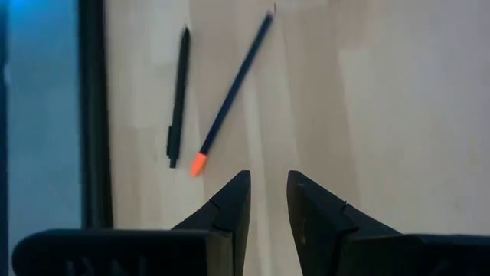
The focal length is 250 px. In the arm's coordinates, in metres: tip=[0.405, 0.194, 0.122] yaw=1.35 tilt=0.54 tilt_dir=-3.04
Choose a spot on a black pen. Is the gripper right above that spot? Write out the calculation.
Black pen: pixel (178, 96)
Going straight down, the gripper lands at: (283, 181)
Offset right in the picture: about -0.104 m
Offset up in the picture: about 0.086 m
Picture right, in the arm's axes = (cos(yaw), sin(yaw)) = (cos(1.35), sin(1.35)) = (0.219, 0.976)
Picture up, in the arm's axes = (-sin(yaw), cos(yaw)) = (-0.976, 0.219)
Move = offset right * picture right + offset up * picture up = -0.104 * (0.219, 0.976) + 0.086 * (-0.976, 0.219) = (-0.107, -0.083) m
Target = tip + move = (0.405, 0.194) + (-0.107, -0.083) = (0.298, 0.111) m
Distance to move = sqrt((-0.107)^2 + (-0.083)^2) = 0.135 m
Lined up (within 0.02 m)? 0.135 >= 0.02, so no
